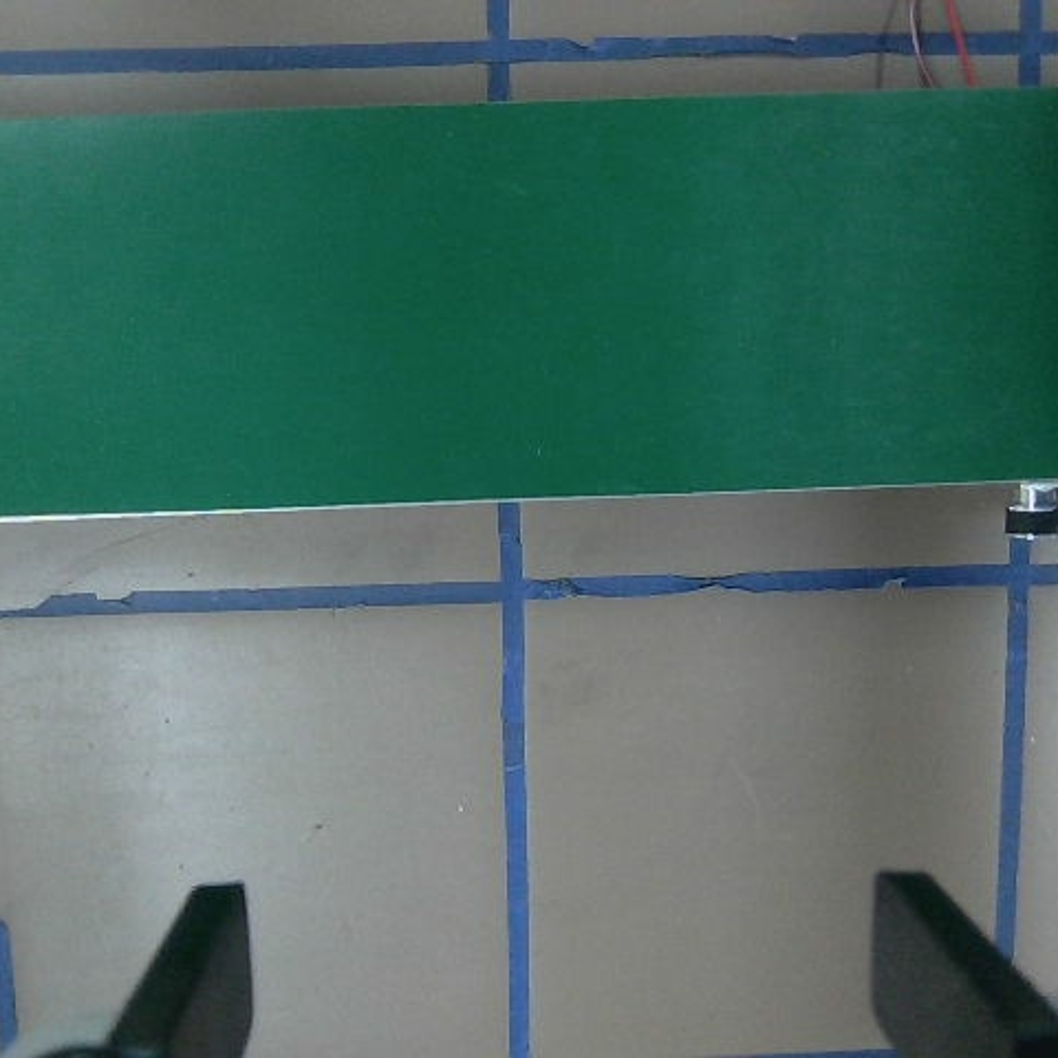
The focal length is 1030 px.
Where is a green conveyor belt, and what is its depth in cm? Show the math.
Pixel: (898, 287)
Endpoints: (466, 106), (480, 496)
Size in pixels = sqrt((480 - 466)^2 + (496 - 106)^2) = 390 px
Physical size ≈ 14.7 cm
Distance from the camera = focal length * physical size / size in pixels = 1030 * 14.7 / 390 = 38.8 cm
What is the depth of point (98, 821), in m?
0.483
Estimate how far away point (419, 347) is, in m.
0.393
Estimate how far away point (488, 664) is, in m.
0.479
